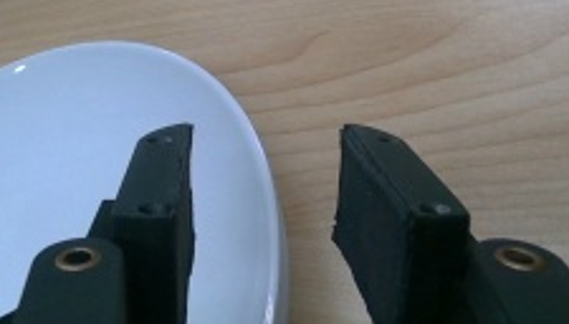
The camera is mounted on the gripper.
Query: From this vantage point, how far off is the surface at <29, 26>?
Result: About 292 mm
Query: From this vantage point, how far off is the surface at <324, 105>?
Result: About 190 mm
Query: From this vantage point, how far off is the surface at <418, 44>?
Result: About 192 mm
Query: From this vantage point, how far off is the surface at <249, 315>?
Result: About 125 mm
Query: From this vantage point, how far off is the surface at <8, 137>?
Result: About 206 mm
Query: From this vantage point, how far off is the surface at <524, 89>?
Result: About 169 mm
